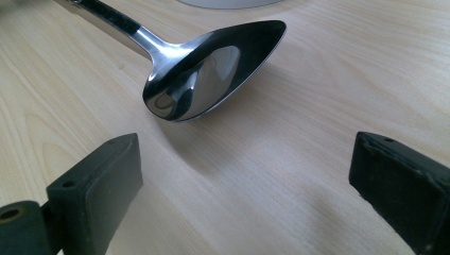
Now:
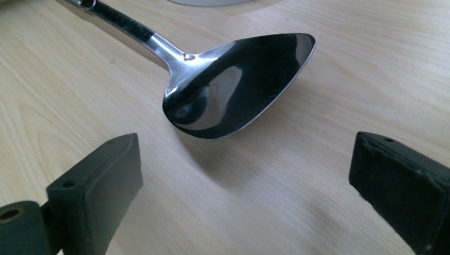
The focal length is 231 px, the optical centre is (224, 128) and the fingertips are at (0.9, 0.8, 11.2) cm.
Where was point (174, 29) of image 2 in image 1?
[178, 29]
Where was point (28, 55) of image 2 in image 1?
[34, 58]
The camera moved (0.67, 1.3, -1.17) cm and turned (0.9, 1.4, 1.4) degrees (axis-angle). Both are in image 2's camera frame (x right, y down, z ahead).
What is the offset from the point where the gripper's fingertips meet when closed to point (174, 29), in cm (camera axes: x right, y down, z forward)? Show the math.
Same point in image 1: (178, 29)
Lens distortion: small
Corrected for the turn = (178, 29) rotated by (-0.9, -1.4, -1.4) degrees = (170, 34)
Parallax in y = 34 − 29 = 5 px, too small to triangulate
Depth ≈ 21.7 cm
Right of the camera = (x − centre x) × depth / focal length = (174 − 224) × 21.7 / 231 = -4.7 cm
Down from the camera = (y − centre y) × depth / focal length = (29 − 128) × 21.7 / 231 = -9.3 cm
From the fingertips = (right, down, depth) − fingertips = (-4.7, -9.3, 21.7) − (0.9, 0.8, 11.2) = (-5.6, -10.1, 10.5) cm
Would closing now pinch that exact spot? no
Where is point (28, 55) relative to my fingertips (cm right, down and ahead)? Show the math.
Same point in image 1: (34, 58)
Lens distortion: small
Corrected for the turn = (34, 58) rotated by (-0.9, -1.4, -1.4) degrees = (24, 65)
Parallax in y = 65 − 55 = 10 px
Pixels from centre = 65 − 128 = -63 px
Depth = (focal length × move down − pixels from centre × move ahead) / parallax = (231 × 1.3 − (-63) × (-1.17)) / 10 = (300.3 − 73.71) / 10 = 226.59 / 10 = 22.7 cm
Right of the camera ≈ -19.5 cm
Down from the camera ≈ -7.1 cm
From the fingertips = (right, down, depth) − fingertips = (-19.5, -7.1, 22.7) − (0.9, 0.8, 11.2) = (-20.4, -7.9, 11.5) cm
Would closing now pinch that exact spot? no
